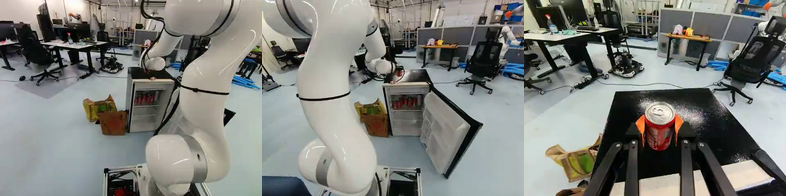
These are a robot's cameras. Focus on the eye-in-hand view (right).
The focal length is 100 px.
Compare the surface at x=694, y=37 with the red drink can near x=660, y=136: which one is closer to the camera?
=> The nearer one is the red drink can near x=660, y=136.
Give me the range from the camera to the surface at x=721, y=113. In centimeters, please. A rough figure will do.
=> Approximately 39 centimeters.
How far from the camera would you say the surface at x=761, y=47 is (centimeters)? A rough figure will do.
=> Close to 116 centimeters.
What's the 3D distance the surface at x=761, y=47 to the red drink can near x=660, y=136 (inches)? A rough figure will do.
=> Roughly 69 inches in a straight line.
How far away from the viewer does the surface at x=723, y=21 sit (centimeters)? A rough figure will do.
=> Looks like 225 centimeters.
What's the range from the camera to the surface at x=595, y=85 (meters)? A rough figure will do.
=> About 1.82 meters.
